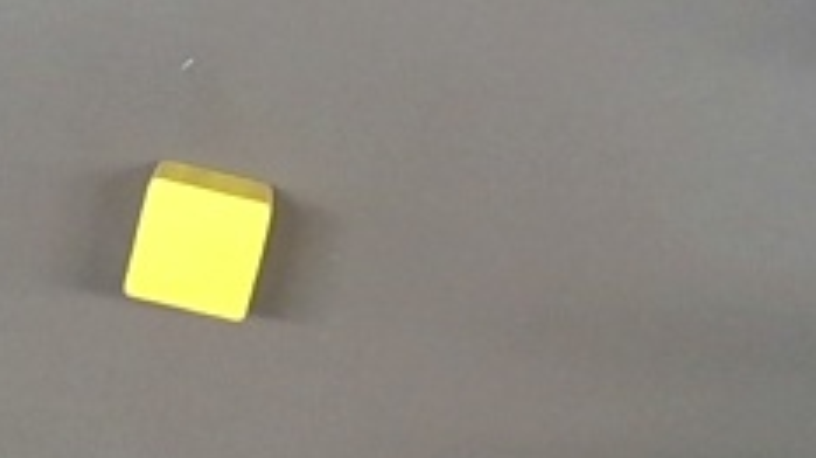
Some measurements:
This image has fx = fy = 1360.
| camera depth of the block located at 201,239 | 0.54 m. |
| the block located at 201,239 width | 0.05 m. |
